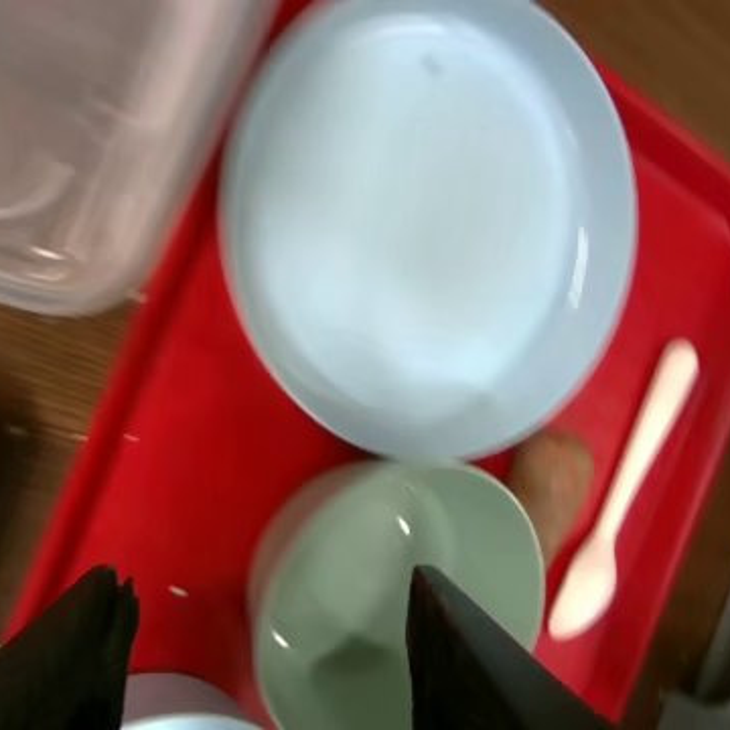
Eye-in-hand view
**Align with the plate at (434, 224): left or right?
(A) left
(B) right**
(B)

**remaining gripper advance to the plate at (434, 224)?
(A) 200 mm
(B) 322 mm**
(A)

